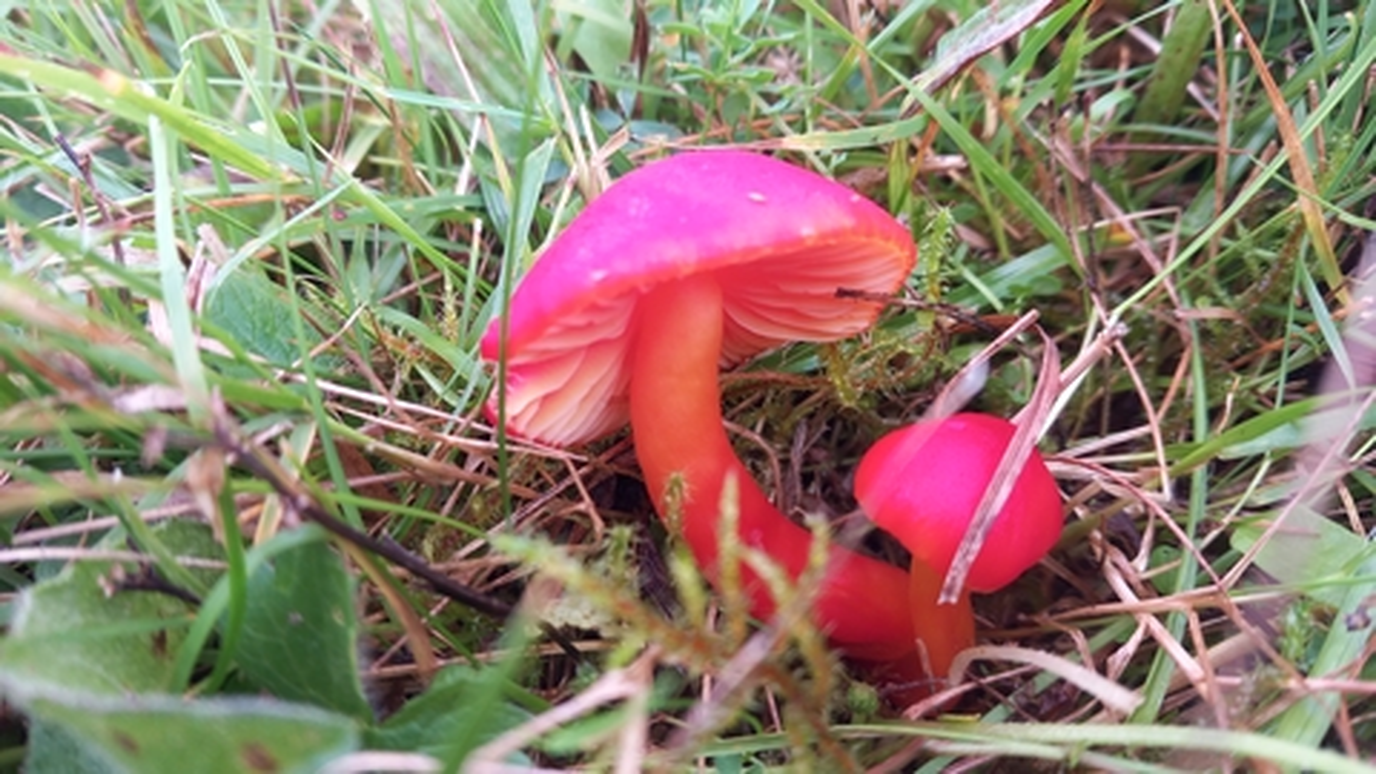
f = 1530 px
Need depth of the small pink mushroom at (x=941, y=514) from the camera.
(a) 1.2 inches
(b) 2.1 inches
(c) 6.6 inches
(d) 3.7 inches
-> c
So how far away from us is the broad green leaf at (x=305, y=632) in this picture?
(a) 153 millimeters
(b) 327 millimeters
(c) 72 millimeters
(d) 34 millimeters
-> a
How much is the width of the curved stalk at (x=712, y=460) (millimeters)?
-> 11 millimeters
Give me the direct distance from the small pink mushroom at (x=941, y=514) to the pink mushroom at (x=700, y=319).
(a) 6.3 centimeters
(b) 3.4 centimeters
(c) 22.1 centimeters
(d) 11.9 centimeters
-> b
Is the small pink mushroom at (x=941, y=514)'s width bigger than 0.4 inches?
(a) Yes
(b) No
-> a
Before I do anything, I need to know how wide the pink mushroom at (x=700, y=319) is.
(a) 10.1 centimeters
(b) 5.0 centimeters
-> b
